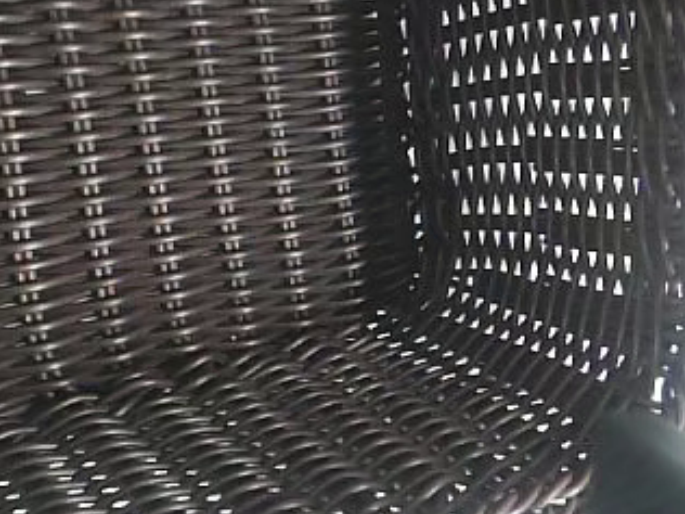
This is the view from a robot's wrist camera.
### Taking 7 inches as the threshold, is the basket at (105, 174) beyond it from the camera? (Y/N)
Y

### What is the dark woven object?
It looks like a dark wicker-style basket, seen from close up.

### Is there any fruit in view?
No, none is visible.

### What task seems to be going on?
Unclear; perhaps reaching into a basket.

